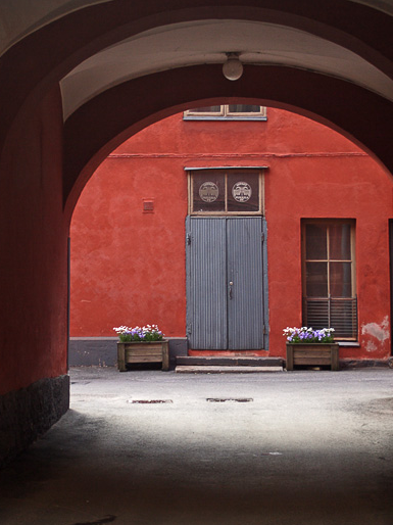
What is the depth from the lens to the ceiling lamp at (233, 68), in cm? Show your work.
Edges: (232, 52), (232, 80)
Real span across the line of sight: about 29.5 cm
Span in pixels = 80 - 52 = 28 px
Focal length: about 890 px
Depth = focal length * real span / span in pixels = 890 * 29.5 / 28 = 937.7 cm
